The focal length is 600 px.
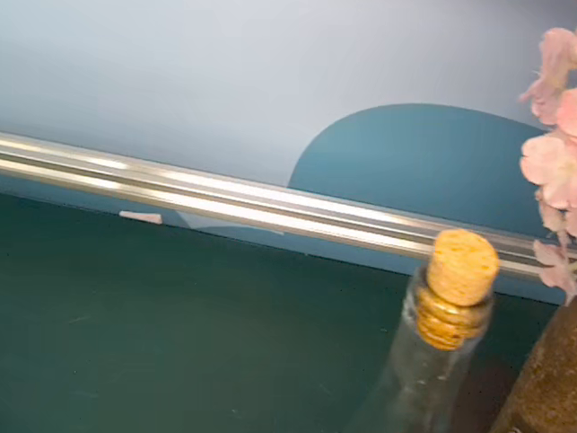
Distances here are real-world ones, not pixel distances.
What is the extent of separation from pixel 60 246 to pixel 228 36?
0.963ft

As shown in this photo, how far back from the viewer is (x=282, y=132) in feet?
2.007

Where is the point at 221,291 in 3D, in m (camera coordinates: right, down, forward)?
(-0.073, 0.072, 0.654)

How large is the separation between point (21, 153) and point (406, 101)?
41.4 centimetres

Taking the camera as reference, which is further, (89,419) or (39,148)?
(39,148)

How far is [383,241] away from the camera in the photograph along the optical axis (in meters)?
0.623

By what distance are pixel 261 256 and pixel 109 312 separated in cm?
18.0

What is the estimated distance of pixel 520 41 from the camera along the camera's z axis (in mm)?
518

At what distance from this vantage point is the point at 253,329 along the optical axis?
626mm

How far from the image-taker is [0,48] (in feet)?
2.016

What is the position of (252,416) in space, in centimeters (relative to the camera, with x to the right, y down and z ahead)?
(-3.3, 16.5, 55.7)

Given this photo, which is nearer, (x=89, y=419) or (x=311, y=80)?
(x=89, y=419)

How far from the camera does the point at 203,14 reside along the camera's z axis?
554 millimetres

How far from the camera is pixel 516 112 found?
1.825 feet

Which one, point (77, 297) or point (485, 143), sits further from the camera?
point (77, 297)

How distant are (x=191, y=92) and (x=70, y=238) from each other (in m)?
0.218

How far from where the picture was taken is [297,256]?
27.90 inches

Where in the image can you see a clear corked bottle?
(415,399)
